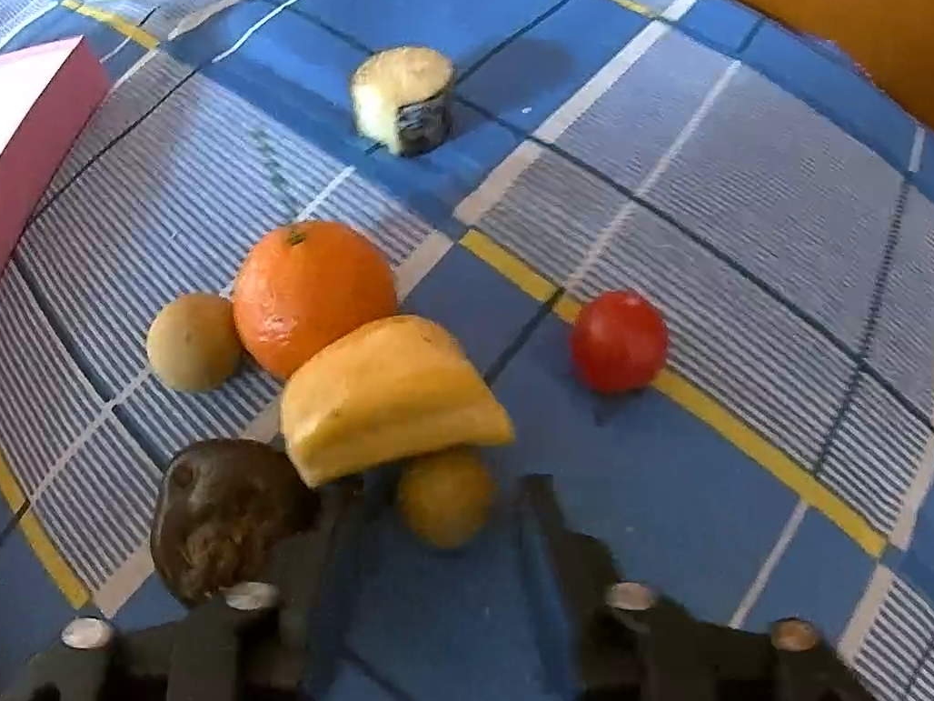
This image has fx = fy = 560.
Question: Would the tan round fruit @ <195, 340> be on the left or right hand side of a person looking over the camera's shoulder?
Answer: left

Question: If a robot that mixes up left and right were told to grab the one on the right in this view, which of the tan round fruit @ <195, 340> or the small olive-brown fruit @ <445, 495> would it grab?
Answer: the tan round fruit

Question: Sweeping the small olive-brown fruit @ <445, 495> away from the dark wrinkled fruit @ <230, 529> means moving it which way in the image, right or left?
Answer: right

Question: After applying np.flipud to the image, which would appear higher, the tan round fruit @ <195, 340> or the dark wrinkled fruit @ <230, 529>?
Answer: the dark wrinkled fruit

